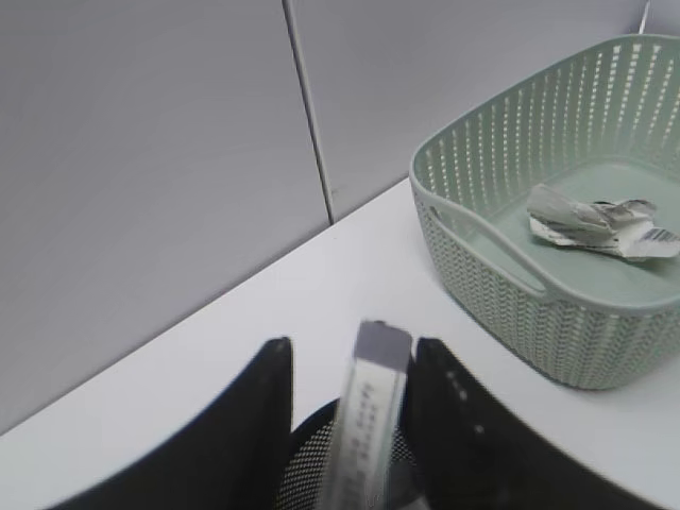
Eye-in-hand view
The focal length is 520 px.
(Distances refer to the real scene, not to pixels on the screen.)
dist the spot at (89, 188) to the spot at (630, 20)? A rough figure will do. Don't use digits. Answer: Fifty-four centimetres.
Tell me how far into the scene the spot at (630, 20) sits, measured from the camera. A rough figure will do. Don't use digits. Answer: Fifty-three centimetres.
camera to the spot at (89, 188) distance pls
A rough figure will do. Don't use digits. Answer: Twenty-seven centimetres.
